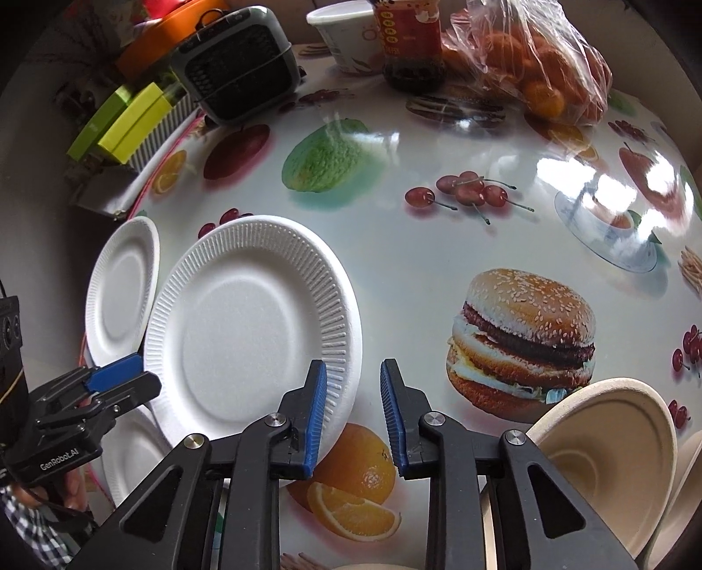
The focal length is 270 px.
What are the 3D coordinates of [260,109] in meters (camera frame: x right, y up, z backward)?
(-0.104, 0.218, -0.244)

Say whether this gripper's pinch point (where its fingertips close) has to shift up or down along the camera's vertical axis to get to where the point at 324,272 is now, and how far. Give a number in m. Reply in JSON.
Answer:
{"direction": "up", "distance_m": 0.050}

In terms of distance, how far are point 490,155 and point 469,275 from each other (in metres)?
0.103

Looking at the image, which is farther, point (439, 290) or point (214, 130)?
point (214, 130)

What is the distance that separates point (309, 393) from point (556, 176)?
218 mm

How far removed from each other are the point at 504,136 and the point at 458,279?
139 mm

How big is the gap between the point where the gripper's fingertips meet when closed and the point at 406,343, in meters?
0.033

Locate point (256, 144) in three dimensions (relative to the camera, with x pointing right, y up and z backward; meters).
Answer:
(-0.095, 0.155, -0.228)

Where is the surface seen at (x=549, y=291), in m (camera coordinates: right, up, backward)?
(0.116, 0.003, -0.126)

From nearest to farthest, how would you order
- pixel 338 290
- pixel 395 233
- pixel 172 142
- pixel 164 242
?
pixel 338 290
pixel 395 233
pixel 164 242
pixel 172 142

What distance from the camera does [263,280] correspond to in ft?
0.538

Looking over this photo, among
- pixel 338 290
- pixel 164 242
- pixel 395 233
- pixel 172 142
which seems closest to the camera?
pixel 338 290

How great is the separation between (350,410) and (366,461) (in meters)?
0.037

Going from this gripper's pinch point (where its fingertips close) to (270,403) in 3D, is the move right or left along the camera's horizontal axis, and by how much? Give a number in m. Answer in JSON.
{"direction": "left", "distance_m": 0.047}

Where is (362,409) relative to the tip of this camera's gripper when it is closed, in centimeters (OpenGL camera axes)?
(0.5, -2.3, -0.5)

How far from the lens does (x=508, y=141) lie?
0.532 feet

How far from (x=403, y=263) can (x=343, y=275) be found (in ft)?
0.128

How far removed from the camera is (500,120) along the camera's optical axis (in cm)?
17.1

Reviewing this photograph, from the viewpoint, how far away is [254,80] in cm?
20.2

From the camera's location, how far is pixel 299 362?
143 millimetres

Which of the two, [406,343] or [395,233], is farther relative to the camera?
[395,233]

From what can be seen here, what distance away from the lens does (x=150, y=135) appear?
0.301 m

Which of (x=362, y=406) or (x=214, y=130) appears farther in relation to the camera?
(x=214, y=130)

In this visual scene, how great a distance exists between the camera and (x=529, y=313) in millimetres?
126

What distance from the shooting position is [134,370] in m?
0.162

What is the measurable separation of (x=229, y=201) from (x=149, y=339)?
0.133m

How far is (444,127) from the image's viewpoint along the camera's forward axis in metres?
0.179
